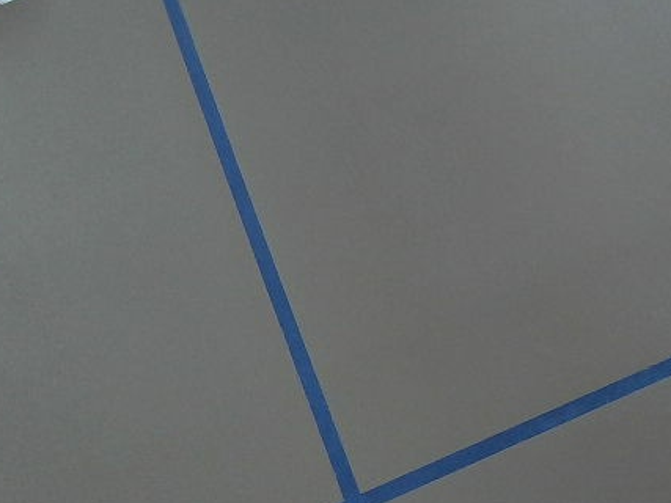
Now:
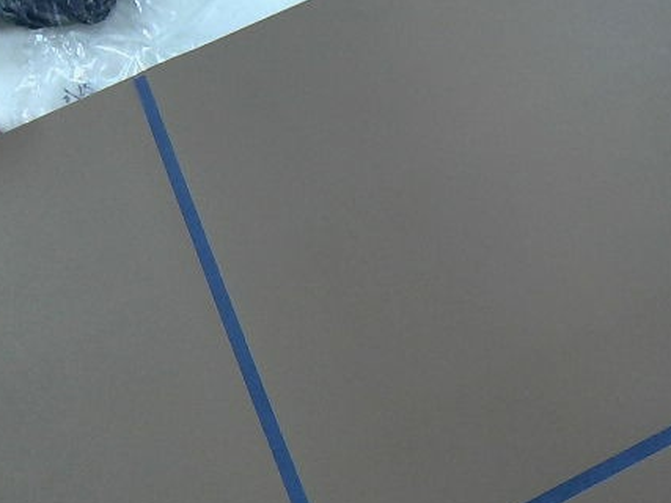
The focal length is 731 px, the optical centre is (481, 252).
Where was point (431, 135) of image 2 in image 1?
[466, 28]
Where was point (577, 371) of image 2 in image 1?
[609, 283]
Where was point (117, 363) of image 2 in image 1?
[126, 249]
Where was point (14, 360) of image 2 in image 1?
[18, 240]
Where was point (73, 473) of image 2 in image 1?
[78, 359]
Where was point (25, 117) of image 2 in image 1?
out of view
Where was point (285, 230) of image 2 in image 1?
[307, 120]
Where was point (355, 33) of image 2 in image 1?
out of view
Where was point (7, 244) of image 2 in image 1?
[10, 119]
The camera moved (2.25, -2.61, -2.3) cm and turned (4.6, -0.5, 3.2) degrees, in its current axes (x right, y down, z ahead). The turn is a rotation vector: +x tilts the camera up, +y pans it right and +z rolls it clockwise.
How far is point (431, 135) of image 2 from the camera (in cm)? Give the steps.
Same point in image 1: (466, 28)
Lens distortion: small
Without the rotation = (466, 28) rotated by (-4.6, 0.5, -3.2) degrees = (462, 92)
Parallax in y = 92 - 135 = -43 px
Pixels from centre = 92 - 252 = -160 px
Depth = (focal length * move down - pixels from centre * move ahead) / parallax = (731 * (-2.61) - (-160) * (-2.3)) / (-43) = (-1907.91 - 368) / (-43) = -2275.91 / (-43) = 52.9 cm
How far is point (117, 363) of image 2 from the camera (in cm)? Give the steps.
Same point in image 1: (126, 249)
Lens distortion: small
Without the rotation = (126, 249) rotated by (-4.6, 0.5, -3.2) degrees = (134, 327)
Parallax in y = 327 - 363 = -36 px
Pixels from centre = 327 - 252 = 75 px
Depth = (focal length * move down - pixels from centre * move ahead) / parallax = (731 * (-2.61) - 75 * (-2.3)) / (-36) = (-1907.91 - (-172.5)) / (-36) = -1735.41 / (-36) = 48.2 cm
